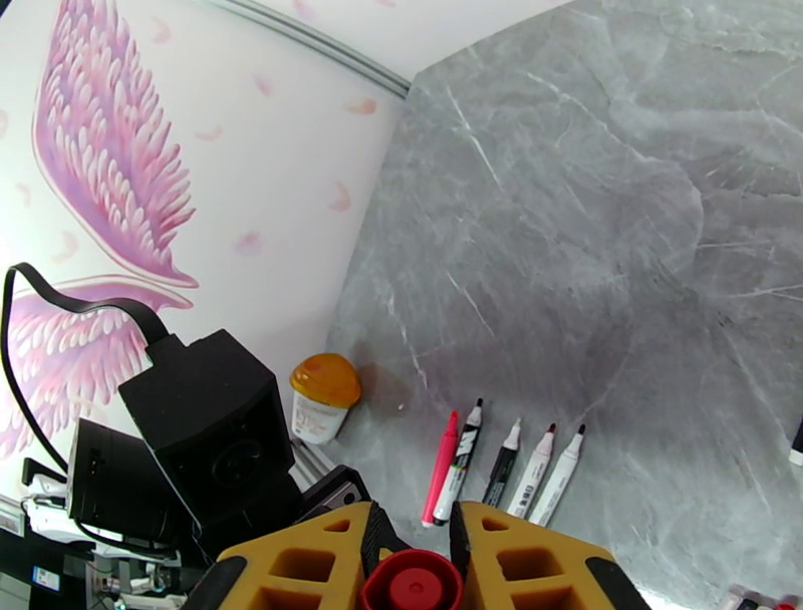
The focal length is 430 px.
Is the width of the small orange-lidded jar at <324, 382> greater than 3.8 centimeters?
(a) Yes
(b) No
(a) Yes
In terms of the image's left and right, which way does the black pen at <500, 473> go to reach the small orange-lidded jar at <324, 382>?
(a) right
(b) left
(b) left
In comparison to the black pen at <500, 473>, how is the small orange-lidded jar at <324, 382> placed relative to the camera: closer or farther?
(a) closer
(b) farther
(b) farther
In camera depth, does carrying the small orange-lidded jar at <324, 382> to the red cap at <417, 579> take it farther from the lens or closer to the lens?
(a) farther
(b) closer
(b) closer
